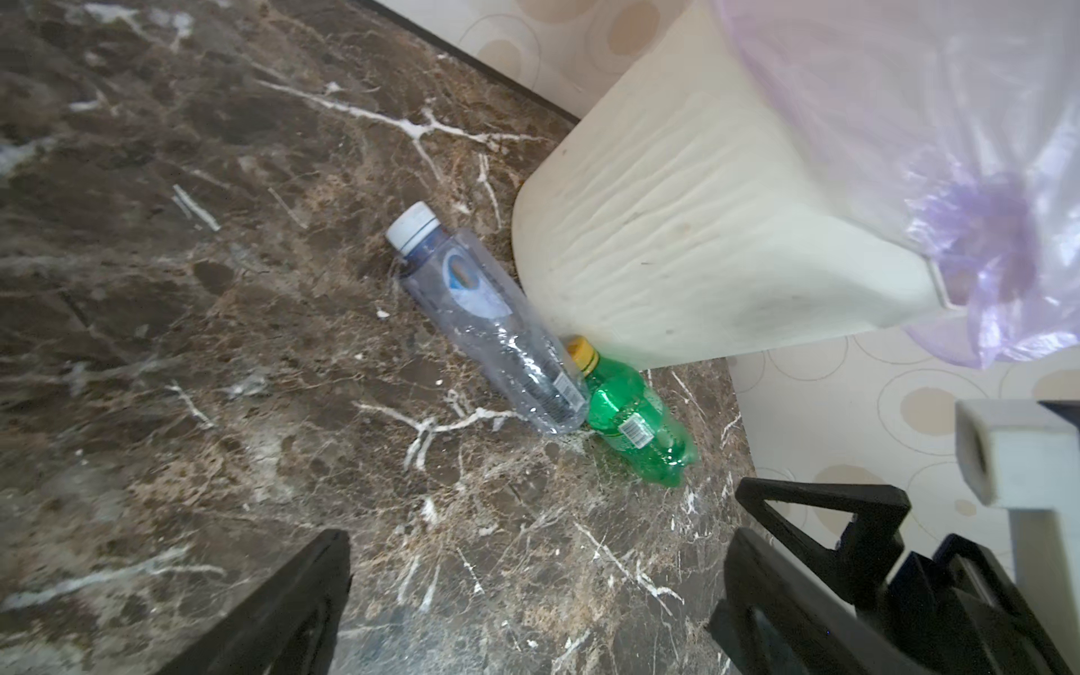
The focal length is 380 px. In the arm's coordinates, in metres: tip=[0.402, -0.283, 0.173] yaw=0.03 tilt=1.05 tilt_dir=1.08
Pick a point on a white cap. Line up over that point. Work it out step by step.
White cap: pixel (414, 229)
Spot straight below the gripper: (338, 528)
Offset right in the image: about 0.004 m
Offset up in the image: about 0.158 m
Image right, in the arm's axes = (cos(yaw), sin(yaw)) = (cos(0.03), sin(0.03)) = (1.000, 0.030)
Image up, in the arm's axes = (-sin(yaw), cos(yaw)) = (-0.030, 1.000)
Move = offset right * image right + offset up * image up = 0.004 * (1.000, 0.030) + 0.158 * (-0.030, 1.000) = (-0.001, 0.158) m
Target = tip + move = (0.402, -0.283) + (-0.001, 0.158) = (0.401, -0.125) m
Length of the move = sqrt((-0.001)^2 + 0.158^2) = 0.158 m
Lined up to begin with (within 0.02 m)? 0.158 >= 0.02, so no
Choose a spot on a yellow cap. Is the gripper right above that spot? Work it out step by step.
Yellow cap: pixel (582, 355)
Spot straight below the gripper: (338, 528)
Offset right in the image: about 0.150 m
Offset up in the image: about 0.114 m
Image right, in the arm's axes = (cos(yaw), sin(yaw)) = (cos(0.03), sin(0.03)) = (1.000, 0.030)
Image up, in the arm's axes = (-sin(yaw), cos(yaw)) = (-0.030, 1.000)
Move = offset right * image right + offset up * image up = 0.150 * (1.000, 0.030) + 0.114 * (-0.030, 1.000) = (0.147, 0.119) m
Target = tip + move = (0.402, -0.283) + (0.147, 0.119) = (0.549, -0.164) m
Length of the move = sqrt(0.147^2 + 0.119^2) = 0.189 m
Lined up (within 0.02 m)? 0.189 >= 0.02, so no
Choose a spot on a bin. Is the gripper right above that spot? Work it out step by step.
Bin: pixel (701, 234)
Spot straight below the gripper: (338, 528)
Offset right in the image: about 0.123 m
Offset up in the image: about 0.144 m
Image right, in the arm's axes = (cos(yaw), sin(yaw)) = (cos(0.03), sin(0.03)) = (1.000, 0.030)
Image up, in the arm's axes = (-sin(yaw), cos(yaw)) = (-0.030, 1.000)
Move = offset right * image right + offset up * image up = 0.123 * (1.000, 0.030) + 0.144 * (-0.030, 1.000) = (0.119, 0.148) m
Target = tip + move = (0.402, -0.283) + (0.119, 0.148) = (0.521, -0.135) m
Length of the move = sqrt(0.119^2 + 0.148^2) = 0.190 m
Lined up (within 0.02 m)? 0.190 >= 0.02, so no
